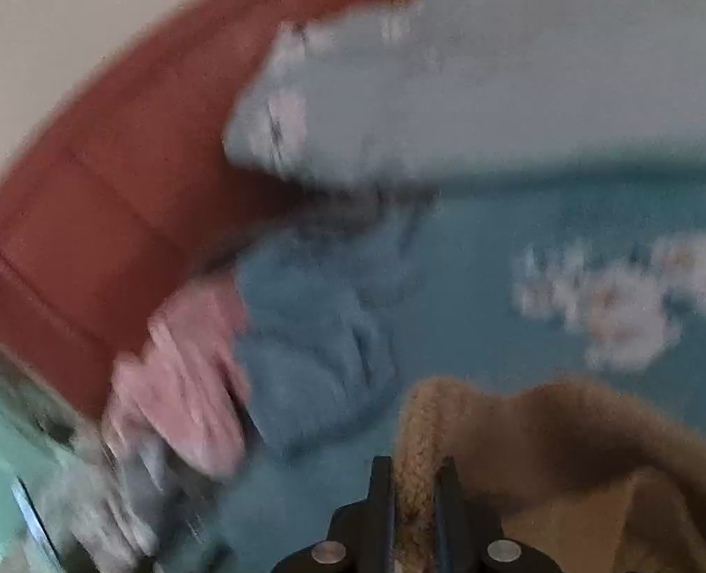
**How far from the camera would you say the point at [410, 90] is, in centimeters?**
68.6

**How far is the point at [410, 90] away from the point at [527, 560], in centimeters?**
74.1

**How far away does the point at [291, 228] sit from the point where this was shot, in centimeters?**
64.0

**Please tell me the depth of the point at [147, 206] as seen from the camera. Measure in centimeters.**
82.0

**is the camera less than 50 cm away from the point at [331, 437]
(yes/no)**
Yes.

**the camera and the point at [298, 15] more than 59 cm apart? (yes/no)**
Yes.

